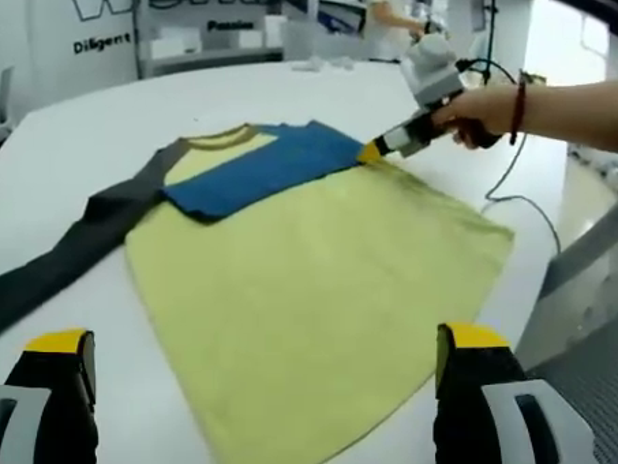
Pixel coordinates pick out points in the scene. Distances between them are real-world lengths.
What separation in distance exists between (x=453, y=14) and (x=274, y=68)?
18.418ft

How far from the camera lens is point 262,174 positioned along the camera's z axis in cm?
34.3

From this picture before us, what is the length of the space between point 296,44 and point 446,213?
79.36 inches

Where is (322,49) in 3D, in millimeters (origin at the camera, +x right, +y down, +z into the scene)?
(103, -960, 1330)

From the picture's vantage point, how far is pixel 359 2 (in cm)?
236.2

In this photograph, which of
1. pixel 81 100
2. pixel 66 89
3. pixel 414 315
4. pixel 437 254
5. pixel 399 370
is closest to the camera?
pixel 399 370

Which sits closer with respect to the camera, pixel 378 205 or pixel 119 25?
pixel 378 205

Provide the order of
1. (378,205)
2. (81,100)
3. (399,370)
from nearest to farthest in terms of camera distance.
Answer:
(399,370)
(378,205)
(81,100)

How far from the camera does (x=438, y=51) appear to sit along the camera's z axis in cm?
25.1

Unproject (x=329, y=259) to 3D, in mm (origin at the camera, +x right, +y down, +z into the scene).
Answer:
(18, 24, 253)

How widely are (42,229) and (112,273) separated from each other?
0.445ft

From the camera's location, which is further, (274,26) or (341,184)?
(274,26)

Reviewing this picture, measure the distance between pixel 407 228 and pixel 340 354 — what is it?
0.16m

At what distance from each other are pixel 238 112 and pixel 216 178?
0.891 ft

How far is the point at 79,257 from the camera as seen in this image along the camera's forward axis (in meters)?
0.20

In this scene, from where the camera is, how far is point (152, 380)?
0.494ft

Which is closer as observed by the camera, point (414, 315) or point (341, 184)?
point (414, 315)

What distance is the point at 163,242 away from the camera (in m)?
0.24

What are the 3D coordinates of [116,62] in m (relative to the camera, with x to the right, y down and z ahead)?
(-1.615, -1.434, 1.755)

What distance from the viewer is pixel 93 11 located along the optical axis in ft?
4.38

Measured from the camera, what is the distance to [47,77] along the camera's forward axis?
1363mm

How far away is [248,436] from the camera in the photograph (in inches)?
5.38

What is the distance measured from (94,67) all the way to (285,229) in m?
2.60
